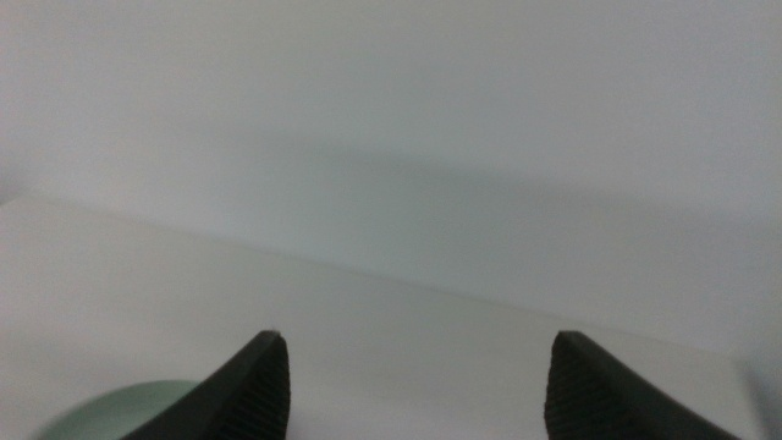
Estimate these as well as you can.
What is the green bowl @ (122, 413)'s position relative to the fingertips, in the tool frame? Tell me briefly.
=> About 23.5 centimetres left, 24.5 centimetres down and 28.5 centimetres forward.
